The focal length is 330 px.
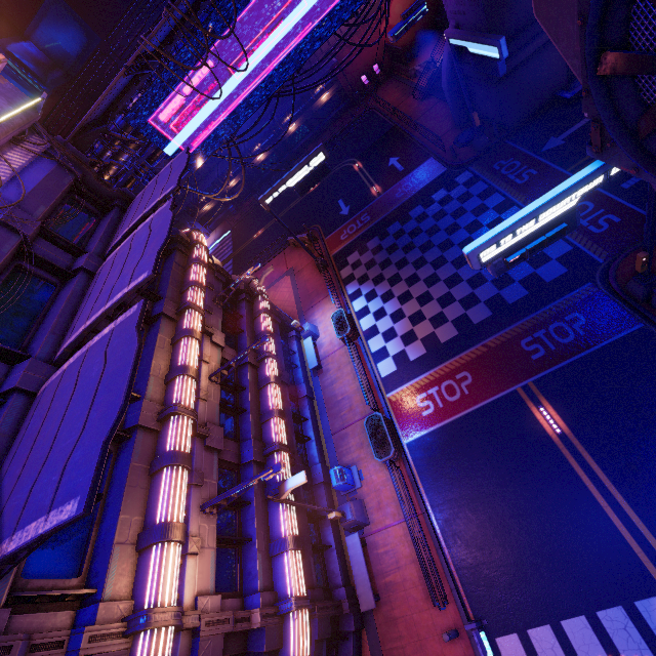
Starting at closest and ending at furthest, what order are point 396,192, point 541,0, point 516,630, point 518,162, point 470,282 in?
point 541,0, point 516,630, point 470,282, point 518,162, point 396,192

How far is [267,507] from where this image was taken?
1213cm

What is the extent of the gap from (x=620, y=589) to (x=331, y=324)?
1706 cm

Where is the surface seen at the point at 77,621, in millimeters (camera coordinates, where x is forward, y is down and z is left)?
(6711, 6008, 5128)

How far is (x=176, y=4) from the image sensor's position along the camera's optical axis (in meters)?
11.4

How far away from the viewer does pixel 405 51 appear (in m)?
36.6

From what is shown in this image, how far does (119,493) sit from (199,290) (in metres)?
8.63

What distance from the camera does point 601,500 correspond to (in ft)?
35.1

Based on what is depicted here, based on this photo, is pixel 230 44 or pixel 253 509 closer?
pixel 253 509

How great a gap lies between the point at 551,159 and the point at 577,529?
18.5m

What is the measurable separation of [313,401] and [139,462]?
37.5 feet

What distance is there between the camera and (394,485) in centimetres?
1330

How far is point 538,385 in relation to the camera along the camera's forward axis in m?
13.4

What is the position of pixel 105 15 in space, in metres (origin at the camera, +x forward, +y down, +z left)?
(38.19, -36.34, 25.96)

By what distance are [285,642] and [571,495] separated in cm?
1025

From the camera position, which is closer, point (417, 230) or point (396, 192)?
point (417, 230)

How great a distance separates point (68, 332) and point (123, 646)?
750 cm

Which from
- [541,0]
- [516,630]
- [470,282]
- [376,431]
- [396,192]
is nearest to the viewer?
[541,0]

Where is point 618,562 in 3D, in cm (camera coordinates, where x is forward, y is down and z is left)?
(984, 702, -871)

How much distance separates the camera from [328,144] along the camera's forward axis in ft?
125

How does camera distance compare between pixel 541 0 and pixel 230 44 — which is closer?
pixel 541 0

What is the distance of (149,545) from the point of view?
25.5 feet

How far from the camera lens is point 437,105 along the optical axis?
28.2 m
